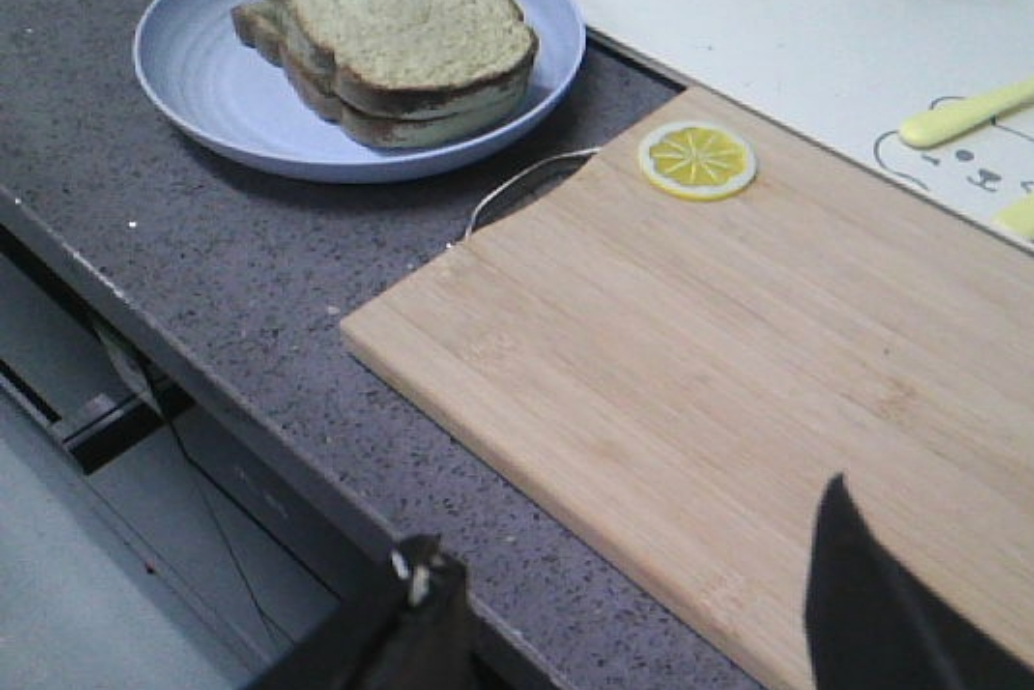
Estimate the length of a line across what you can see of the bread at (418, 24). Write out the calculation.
Actual size ~ 14.6 cm
Endpoints: (255, 46), (521, 11)
Apparent size = sqrt((521 - 255)**2 + (46 - 11)**2) = 268 px
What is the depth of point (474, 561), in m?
0.331
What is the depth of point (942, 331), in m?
0.397
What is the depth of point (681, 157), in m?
0.458
